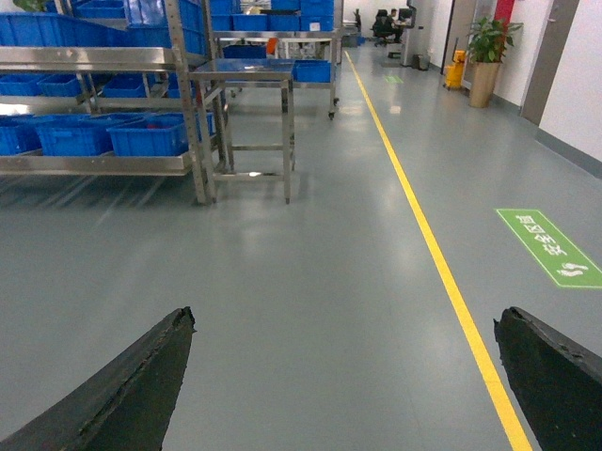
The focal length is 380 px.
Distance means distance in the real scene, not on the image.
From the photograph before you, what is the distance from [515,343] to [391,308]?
1.529 meters

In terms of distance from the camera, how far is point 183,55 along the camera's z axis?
1924 millimetres

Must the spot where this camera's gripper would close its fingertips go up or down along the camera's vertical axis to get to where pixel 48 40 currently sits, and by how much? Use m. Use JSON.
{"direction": "up", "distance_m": 0.961}

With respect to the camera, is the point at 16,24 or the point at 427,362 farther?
the point at 16,24

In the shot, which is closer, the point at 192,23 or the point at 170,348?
the point at 170,348

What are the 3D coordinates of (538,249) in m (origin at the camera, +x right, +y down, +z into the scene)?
(1.193, 0.082, 1.958)

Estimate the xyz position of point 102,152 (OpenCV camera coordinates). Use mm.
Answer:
(-1186, -467, 2161)

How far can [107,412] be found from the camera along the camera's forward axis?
0.065 metres

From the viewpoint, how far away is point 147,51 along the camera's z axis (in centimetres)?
178.9

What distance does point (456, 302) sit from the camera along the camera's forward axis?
1.603 m

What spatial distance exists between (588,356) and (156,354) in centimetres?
9.5

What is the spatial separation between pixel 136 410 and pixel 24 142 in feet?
8.872

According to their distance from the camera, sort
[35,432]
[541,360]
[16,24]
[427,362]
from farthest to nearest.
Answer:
1. [16,24]
2. [427,362]
3. [541,360]
4. [35,432]

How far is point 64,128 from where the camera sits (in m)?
2.256

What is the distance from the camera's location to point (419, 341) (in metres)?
1.411

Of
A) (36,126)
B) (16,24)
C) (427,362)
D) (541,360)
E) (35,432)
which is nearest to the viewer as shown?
(35,432)

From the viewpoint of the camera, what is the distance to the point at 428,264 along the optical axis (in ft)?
6.030

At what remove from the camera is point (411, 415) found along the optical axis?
3.786 feet

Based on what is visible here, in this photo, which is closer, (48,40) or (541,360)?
(541,360)

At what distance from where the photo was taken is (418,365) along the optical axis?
131.6 centimetres

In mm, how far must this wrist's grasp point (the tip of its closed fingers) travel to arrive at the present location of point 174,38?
2135

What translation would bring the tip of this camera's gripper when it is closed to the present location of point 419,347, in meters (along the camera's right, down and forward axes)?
(0.396, 0.395, 1.287)

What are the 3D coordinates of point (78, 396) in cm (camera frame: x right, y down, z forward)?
(-4.2, 3.0, 6.8)

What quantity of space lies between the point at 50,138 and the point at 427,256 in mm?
2137

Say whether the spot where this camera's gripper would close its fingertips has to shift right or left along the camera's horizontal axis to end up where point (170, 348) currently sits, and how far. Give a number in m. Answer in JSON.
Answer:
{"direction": "left", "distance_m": 0.040}

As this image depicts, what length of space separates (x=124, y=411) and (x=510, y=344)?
8.8 cm

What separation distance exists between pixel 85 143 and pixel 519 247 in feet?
7.947
